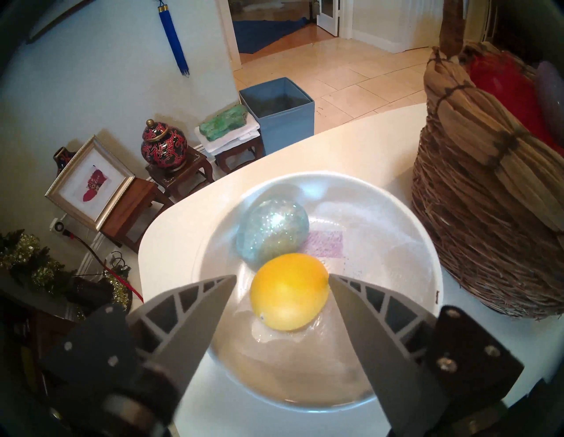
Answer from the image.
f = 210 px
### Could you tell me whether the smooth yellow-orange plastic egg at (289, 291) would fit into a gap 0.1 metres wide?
yes

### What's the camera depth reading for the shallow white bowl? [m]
~0.125 metres

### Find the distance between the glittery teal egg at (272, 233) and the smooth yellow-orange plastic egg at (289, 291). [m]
~0.038 metres

